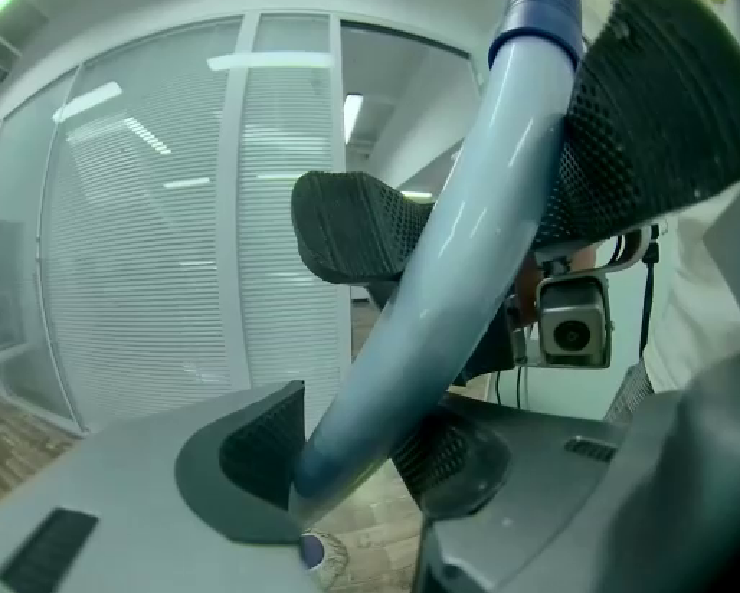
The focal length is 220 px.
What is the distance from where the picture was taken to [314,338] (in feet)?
2.972

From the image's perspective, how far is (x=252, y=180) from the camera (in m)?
0.718

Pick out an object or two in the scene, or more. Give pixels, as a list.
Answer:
- handle (449, 282)

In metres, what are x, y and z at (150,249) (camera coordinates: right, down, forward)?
(-0.903, -0.176, 0.621)

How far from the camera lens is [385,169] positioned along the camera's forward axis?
3851mm

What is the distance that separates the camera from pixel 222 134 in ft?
2.062

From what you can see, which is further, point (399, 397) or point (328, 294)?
point (328, 294)

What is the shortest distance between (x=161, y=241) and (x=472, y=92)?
8.798ft

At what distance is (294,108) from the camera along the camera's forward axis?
70.8 cm

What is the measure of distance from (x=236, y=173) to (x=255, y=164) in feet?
0.280

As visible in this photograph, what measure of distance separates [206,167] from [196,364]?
0.850 meters

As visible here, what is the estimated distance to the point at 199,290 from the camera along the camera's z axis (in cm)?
71.7

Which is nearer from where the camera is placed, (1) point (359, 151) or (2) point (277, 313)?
(2) point (277, 313)

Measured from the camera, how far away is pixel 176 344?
2.349 feet

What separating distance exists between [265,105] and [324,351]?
1.131 meters

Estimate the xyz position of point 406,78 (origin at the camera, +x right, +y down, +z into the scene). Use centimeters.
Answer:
(63.3, -303.7, 221.9)

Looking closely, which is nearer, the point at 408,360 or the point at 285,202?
the point at 408,360

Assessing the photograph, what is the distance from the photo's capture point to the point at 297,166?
0.763 metres
